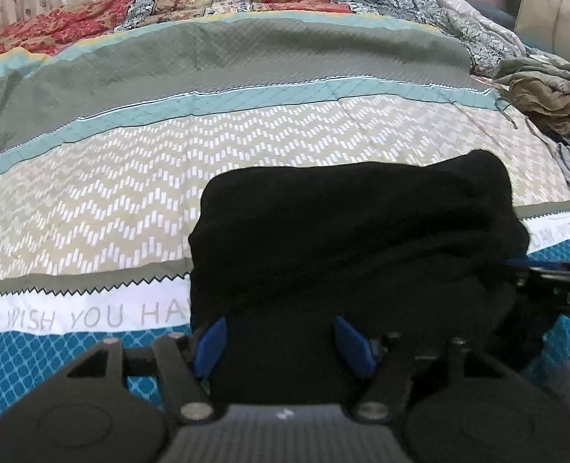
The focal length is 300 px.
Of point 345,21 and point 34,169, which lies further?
point 345,21

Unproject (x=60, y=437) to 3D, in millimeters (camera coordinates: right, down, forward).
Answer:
(-47, 42, 38)

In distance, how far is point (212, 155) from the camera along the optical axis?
329 mm

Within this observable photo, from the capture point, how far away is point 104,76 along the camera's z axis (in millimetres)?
482

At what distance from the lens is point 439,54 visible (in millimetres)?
577

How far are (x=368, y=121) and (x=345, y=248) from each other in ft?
0.92

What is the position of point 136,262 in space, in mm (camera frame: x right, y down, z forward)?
(-122, 24, 225)

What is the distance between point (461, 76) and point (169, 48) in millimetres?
668

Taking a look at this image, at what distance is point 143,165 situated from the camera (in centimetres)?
31.5

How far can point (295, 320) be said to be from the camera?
148mm

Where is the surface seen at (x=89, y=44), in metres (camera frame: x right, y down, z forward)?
(-0.459, -0.457, 0.495)

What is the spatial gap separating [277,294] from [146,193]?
0.20m

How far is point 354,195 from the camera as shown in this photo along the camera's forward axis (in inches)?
6.80

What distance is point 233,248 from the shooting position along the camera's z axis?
0.556 ft

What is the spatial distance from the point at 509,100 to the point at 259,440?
2.431 feet

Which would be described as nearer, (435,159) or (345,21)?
(435,159)

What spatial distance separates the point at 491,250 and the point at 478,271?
1.8cm

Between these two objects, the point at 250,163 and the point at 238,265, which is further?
the point at 250,163

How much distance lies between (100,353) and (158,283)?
0.453 feet

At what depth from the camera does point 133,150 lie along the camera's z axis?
1.120 feet

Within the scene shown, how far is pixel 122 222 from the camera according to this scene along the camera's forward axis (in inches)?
10.05

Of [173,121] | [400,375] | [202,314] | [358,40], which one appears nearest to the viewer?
[400,375]

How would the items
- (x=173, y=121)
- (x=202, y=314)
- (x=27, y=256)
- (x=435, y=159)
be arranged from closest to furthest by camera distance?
(x=202, y=314) < (x=27, y=256) < (x=435, y=159) < (x=173, y=121)
